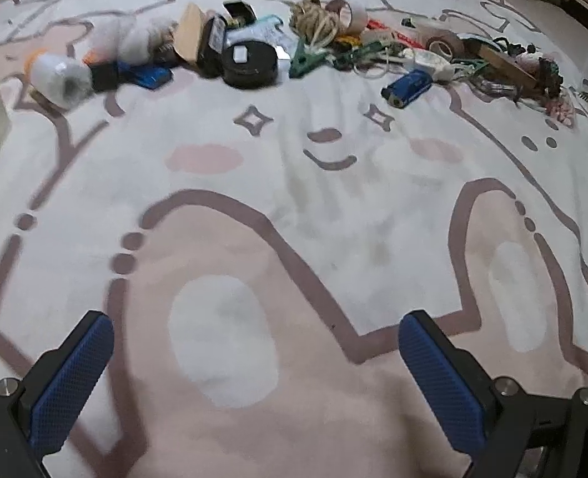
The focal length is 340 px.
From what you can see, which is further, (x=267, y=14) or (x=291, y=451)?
(x=267, y=14)

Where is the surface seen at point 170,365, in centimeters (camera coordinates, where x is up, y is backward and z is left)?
(-5.6, -13.4, 5.2)

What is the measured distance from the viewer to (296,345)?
5.80 inches

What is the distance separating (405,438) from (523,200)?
18.6 centimetres

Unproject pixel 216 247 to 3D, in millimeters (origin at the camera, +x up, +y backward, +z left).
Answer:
(-4, -171, 39)

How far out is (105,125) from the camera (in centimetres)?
21.8

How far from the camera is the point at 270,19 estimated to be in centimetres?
31.1

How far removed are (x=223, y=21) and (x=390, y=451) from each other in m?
0.356

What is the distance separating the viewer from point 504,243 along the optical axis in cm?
18.8

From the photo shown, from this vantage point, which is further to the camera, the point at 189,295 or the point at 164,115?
the point at 164,115

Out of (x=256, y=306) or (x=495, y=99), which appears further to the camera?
(x=495, y=99)

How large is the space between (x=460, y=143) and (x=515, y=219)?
0.075 metres

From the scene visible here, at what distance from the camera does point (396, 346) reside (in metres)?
0.150

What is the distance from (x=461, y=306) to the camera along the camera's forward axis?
0.162 metres

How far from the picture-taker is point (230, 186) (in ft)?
0.637

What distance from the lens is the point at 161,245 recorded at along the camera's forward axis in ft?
0.551

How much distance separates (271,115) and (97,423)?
0.219 metres

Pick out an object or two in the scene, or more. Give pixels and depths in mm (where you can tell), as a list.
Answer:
- bed blanket [256, 180]: 198 mm
- white thread spool [61, 78]
- round black tin [249, 61]: 247 mm
- tape roll [348, 15]: 304 mm
- green clip [304, 59]: 270 mm
